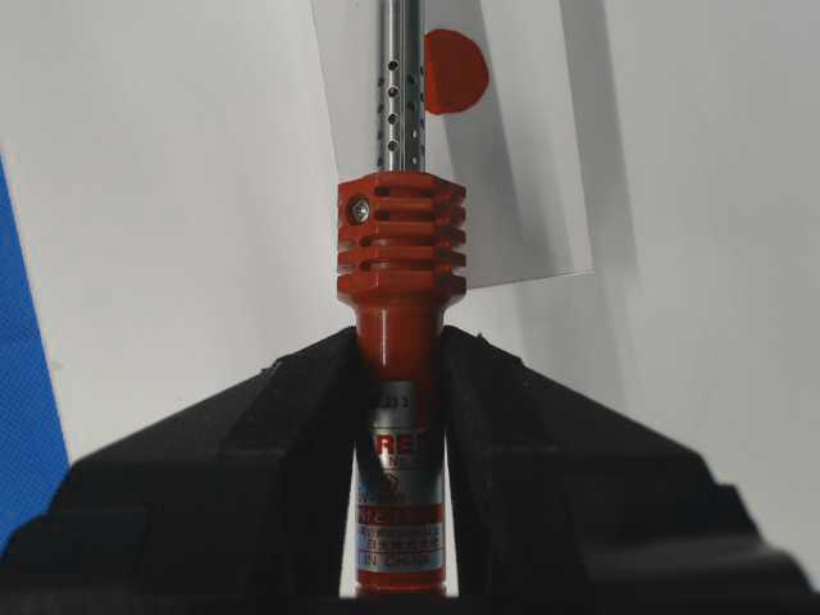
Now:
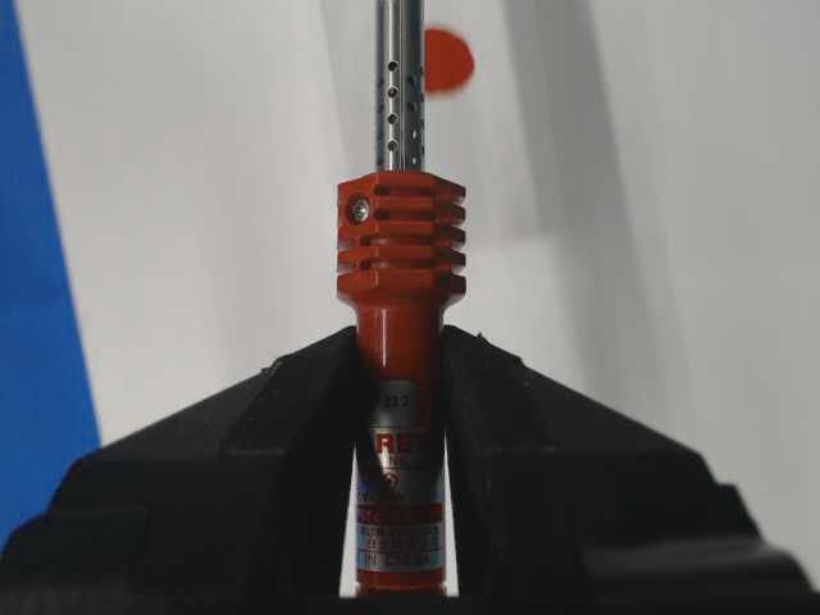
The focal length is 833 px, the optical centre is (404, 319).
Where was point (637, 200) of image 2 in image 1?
[673, 230]
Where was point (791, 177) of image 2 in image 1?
out of view
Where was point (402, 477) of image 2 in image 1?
moved
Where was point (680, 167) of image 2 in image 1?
[723, 192]
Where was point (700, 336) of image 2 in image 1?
[742, 381]
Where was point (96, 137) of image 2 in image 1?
[62, 163]
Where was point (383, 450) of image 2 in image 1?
moved
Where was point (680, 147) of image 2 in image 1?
[724, 170]
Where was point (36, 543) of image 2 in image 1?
on the gripper
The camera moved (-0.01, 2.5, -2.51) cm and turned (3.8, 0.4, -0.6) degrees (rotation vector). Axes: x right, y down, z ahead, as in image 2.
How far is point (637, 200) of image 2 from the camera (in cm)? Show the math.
Same point in image 1: (673, 230)
Lens distortion: small
Corrected for the turn = (673, 230) rotated by (-3.8, -0.4, 0.6) degrees = (666, 288)
Shift in y = 288 - 200 = 88 px
Pixels from centre = 288 - 319 = -31 px
Depth = (focal length · move down - pixels from centre · move ahead) / shift = (833 · 2.5 - (-31) · (-2.51)) / 88 = (2082.5 - 77.81) / 88 = 2004.69 / 88 = 22.8 cm
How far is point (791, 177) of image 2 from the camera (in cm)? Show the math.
Same point in image 1: out of view, so can't triangulate
Estimated depth ≈ 22.5 cm
